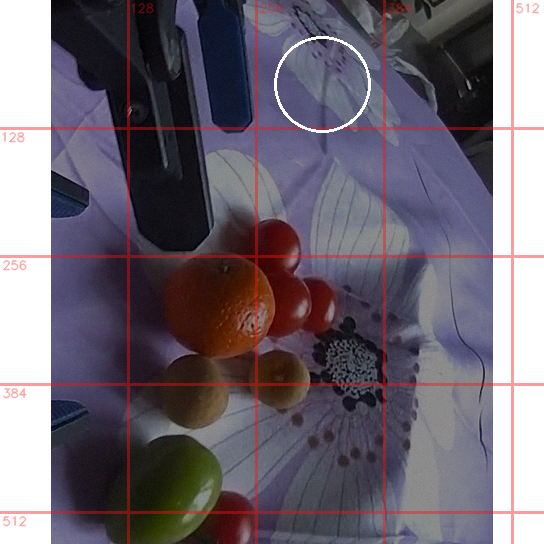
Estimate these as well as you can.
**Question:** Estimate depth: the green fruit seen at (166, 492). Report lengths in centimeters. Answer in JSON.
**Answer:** {"value_cm": 12.3}

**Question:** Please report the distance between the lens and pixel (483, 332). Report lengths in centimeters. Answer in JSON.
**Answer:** {"value_cm": 40.9}

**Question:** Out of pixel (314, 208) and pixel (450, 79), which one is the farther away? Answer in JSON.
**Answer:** {"value": "pixel (450, 79)"}

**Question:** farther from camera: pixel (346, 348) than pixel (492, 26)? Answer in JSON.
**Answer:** {"value": false}

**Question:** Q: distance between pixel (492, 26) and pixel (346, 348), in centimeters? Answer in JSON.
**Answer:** {"value_cm": 251.7}

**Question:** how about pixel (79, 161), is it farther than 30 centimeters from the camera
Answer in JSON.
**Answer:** {"value": false}

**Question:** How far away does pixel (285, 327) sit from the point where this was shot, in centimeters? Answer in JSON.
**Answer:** {"value_cm": 19.5}

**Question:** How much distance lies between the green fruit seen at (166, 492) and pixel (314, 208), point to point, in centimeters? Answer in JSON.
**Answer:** {"value_cm": 16.6}

